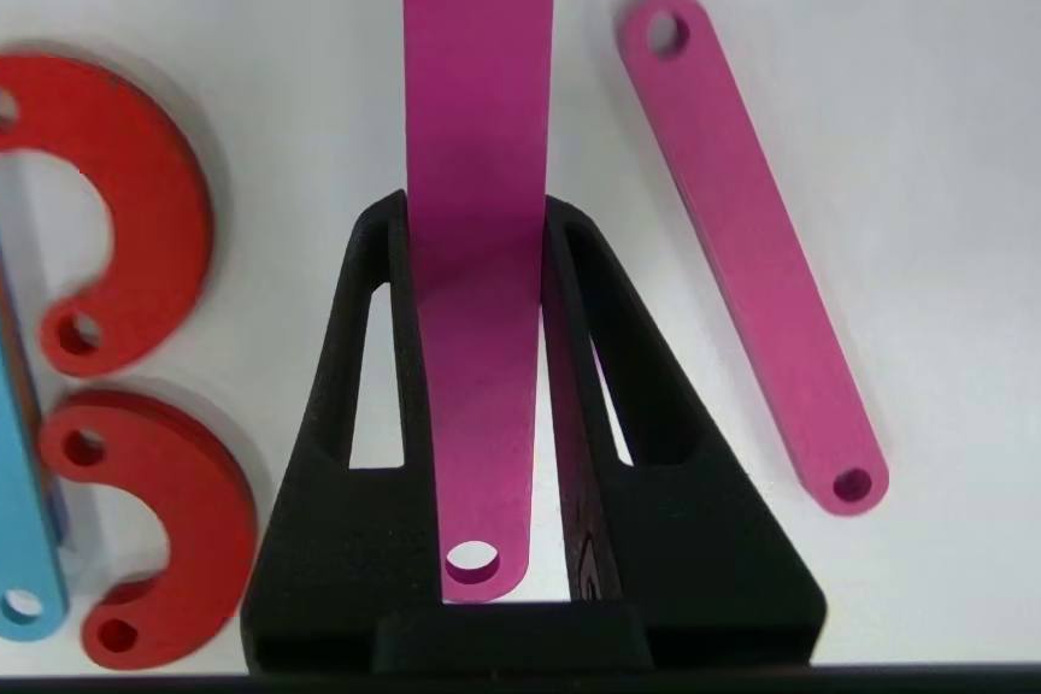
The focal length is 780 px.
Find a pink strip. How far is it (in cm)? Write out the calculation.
Pixel: (686, 87)
Endpoints: (715, 270), (795, 236)
Apparent span = √((795 - 715)² + (270 - 236)²) = 87 px
Real span ≈ 1.8 cm
Depth = focal length · real span / apparent span = 780 · 1.8 / 87 = 16.1 cm
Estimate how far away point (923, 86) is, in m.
0.165
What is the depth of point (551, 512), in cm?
18.8
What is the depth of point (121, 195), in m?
0.163
